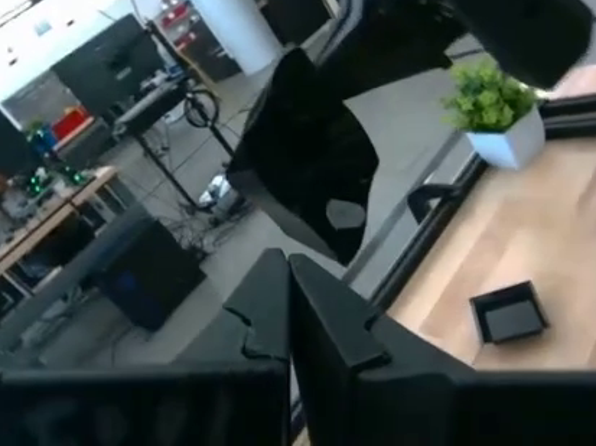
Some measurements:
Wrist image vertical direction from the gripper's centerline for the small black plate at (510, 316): Down
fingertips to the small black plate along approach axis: 11.5 inches
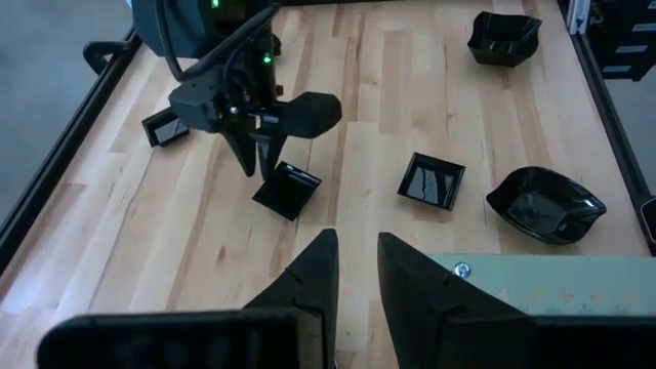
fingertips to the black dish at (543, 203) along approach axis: 8.7 inches
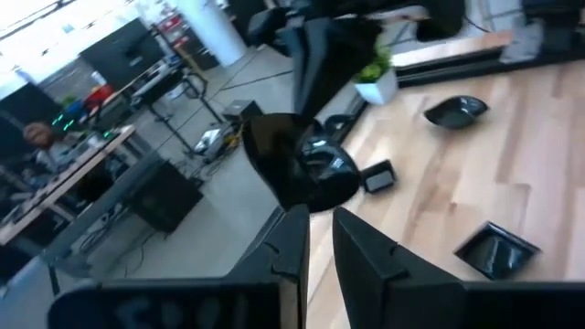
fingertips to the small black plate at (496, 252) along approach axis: 7.6 inches
